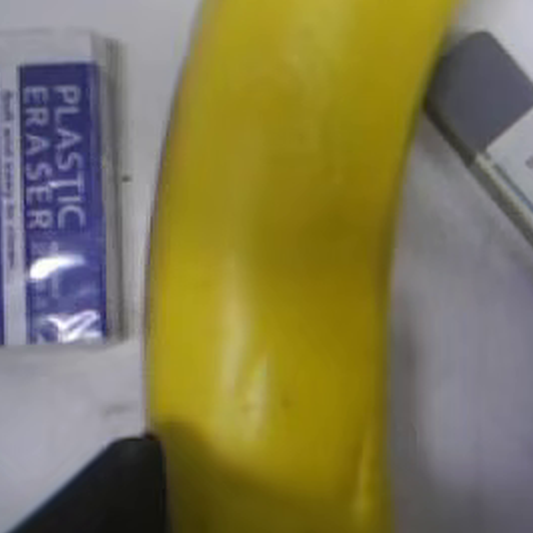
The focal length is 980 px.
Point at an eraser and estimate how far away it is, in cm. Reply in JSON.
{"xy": [49, 269], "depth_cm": 15.1}
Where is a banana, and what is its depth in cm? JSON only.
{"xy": [329, 5], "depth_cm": 13.1}
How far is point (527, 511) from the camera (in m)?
0.157
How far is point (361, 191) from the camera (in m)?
0.132
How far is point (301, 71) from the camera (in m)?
0.129
